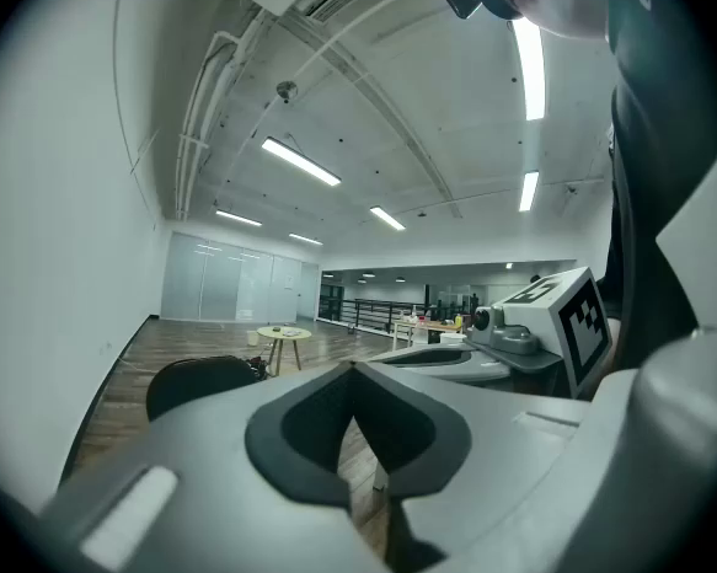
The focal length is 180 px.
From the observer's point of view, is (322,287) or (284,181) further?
(322,287)

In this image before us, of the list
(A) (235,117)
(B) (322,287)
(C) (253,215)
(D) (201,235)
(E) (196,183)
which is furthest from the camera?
(B) (322,287)

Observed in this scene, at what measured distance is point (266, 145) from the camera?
1604 millimetres

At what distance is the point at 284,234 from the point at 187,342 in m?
4.301

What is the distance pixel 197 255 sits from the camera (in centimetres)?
384.7

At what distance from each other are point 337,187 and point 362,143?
55.44 inches

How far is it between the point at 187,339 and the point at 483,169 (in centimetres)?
604.1

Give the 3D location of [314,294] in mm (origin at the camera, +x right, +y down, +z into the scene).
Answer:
(-1504, 281, 6206)

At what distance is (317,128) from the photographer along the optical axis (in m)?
2.179

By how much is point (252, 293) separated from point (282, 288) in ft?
3.297

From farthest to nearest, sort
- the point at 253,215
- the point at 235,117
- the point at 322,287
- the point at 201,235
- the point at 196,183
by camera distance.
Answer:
the point at 322,287, the point at 253,215, the point at 201,235, the point at 196,183, the point at 235,117

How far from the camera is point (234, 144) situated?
2.334 metres

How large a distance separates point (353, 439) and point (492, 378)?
166.5 centimetres

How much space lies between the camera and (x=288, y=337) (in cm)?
167.4

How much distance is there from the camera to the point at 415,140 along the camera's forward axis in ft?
6.483

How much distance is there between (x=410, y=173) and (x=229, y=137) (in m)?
3.323

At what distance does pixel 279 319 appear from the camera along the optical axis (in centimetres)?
582.1

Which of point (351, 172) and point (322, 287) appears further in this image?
point (322, 287)

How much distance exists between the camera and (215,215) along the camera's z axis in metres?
4.062

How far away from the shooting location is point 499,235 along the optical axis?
374.8 centimetres

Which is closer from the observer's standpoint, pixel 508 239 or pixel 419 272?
pixel 508 239

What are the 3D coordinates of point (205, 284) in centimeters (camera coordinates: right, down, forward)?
(-403.5, 1.1, 407.6)

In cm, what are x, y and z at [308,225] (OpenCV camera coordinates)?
(-170.6, -205.8, 593.5)
